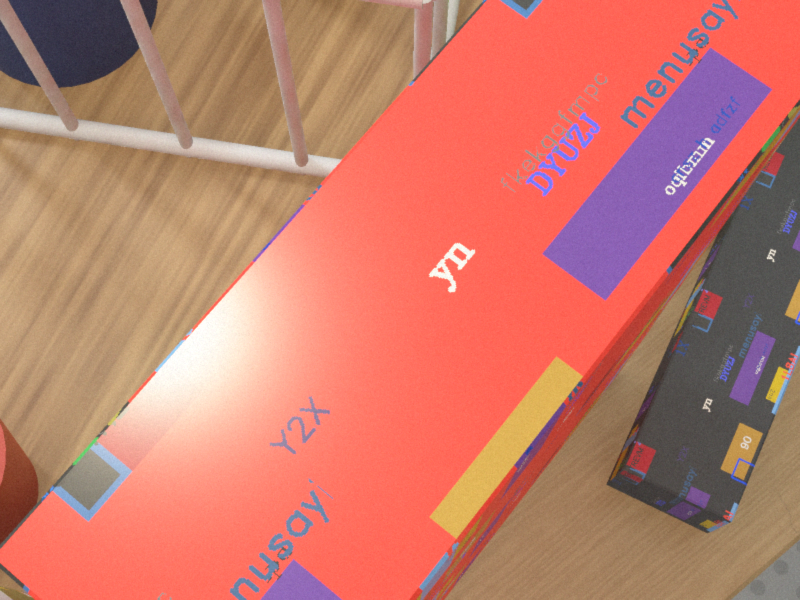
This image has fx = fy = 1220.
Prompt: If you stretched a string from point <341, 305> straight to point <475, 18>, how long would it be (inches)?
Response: 2.5 inches

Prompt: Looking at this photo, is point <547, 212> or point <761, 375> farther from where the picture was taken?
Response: Point <761, 375>

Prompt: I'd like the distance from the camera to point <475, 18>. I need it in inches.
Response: 9.2 inches

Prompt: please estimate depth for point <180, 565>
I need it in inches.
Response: 8.0 inches

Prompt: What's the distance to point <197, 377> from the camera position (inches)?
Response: 8.4 inches

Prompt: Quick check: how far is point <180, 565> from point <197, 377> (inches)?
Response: 1.3 inches

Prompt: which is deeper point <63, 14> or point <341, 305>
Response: Point <63, 14>

